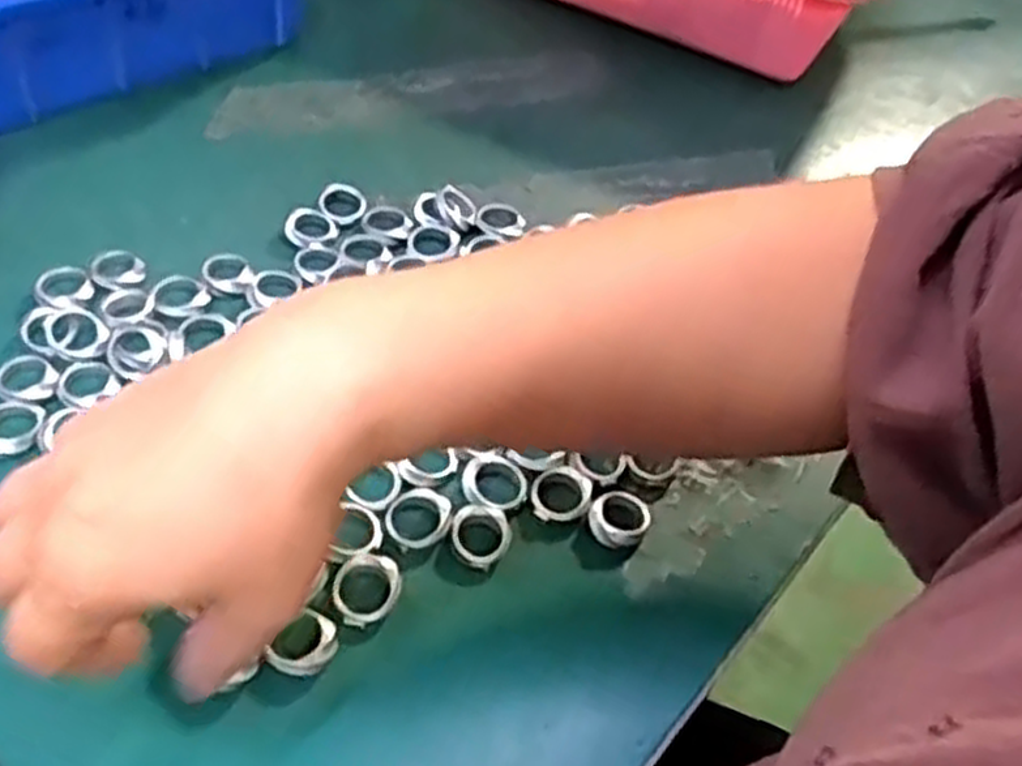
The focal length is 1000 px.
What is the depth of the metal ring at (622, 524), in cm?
37.5
